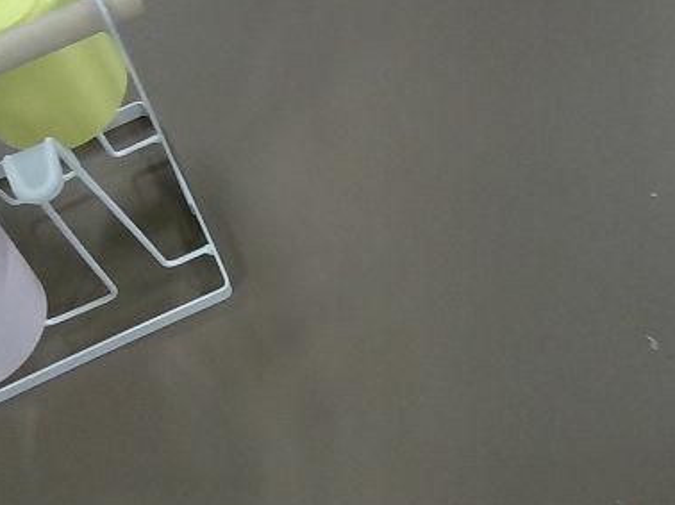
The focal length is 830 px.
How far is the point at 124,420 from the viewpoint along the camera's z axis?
42.7 centimetres

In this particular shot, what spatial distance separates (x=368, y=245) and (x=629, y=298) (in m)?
0.142

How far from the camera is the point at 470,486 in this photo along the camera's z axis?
414mm

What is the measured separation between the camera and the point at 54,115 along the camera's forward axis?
377mm

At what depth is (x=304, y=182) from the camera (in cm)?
47.6

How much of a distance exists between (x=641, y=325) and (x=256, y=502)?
8.71 inches

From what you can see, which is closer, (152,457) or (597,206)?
(152,457)

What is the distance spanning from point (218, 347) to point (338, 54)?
19.4cm

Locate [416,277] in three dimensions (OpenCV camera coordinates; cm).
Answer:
(4.3, 1.4, 45.5)

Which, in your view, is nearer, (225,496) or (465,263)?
(225,496)

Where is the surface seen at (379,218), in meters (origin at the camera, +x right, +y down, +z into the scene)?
(0.023, -0.019, 0.468)

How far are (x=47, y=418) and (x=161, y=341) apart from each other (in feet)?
0.232

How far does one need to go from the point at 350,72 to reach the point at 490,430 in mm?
226

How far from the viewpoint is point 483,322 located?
44.5cm

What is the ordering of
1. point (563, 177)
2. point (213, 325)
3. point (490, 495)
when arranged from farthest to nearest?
point (563, 177) > point (213, 325) > point (490, 495)

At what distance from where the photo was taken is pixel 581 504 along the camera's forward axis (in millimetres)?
411

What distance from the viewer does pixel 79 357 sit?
16.98 inches

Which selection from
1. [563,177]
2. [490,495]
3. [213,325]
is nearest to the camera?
[490,495]

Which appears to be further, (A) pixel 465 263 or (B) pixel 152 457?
(A) pixel 465 263

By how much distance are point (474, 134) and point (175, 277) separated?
0.190 meters

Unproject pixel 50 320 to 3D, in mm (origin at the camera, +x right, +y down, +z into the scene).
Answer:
(-155, 37, 442)

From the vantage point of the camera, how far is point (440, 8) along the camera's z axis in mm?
519

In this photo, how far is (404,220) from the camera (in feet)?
1.533
